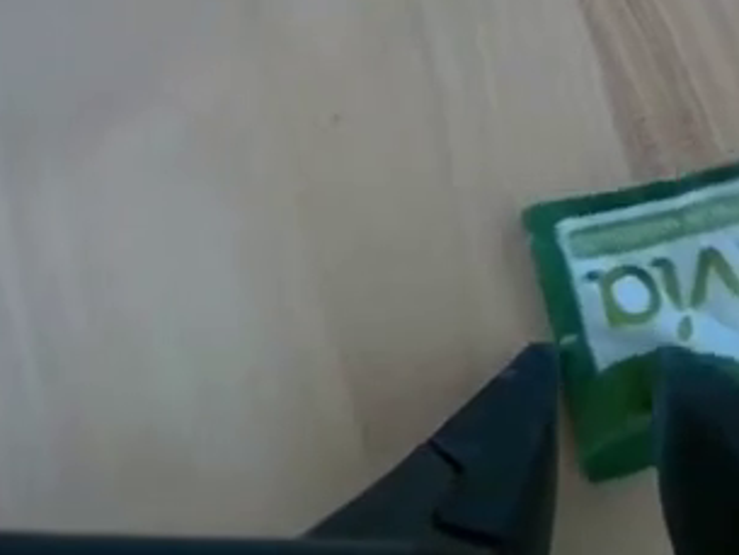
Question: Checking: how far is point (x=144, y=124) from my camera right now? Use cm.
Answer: 9.6 cm

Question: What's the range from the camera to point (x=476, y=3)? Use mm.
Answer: 93 mm

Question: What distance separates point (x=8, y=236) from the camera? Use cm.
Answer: 9.5 cm

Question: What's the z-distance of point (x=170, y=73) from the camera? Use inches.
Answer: 3.8 in

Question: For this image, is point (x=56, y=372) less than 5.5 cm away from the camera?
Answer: no

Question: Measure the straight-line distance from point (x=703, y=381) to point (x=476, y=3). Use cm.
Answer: 5.3 cm

